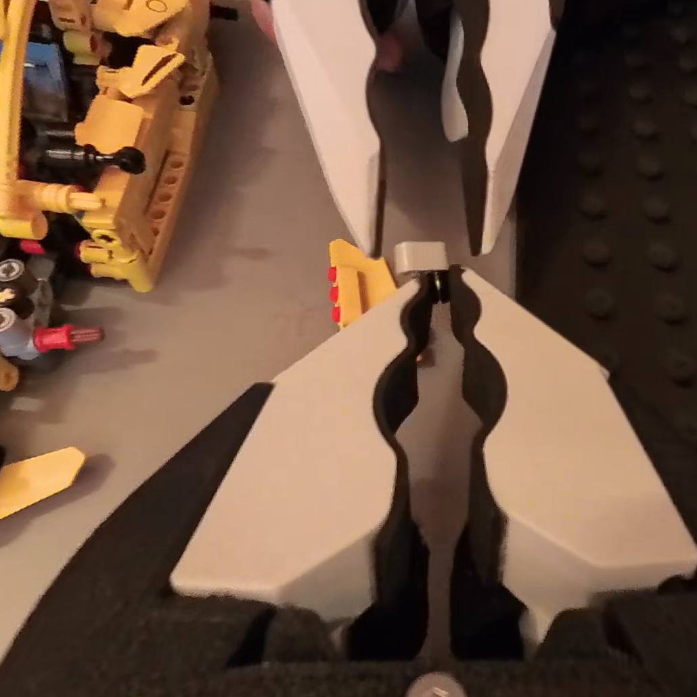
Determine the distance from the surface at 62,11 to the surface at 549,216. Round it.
17 cm

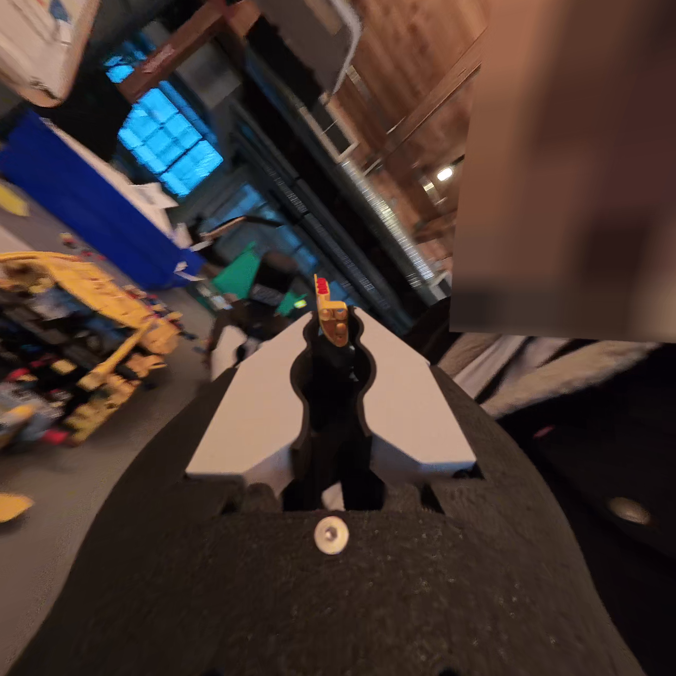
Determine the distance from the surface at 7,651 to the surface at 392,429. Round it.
15 cm

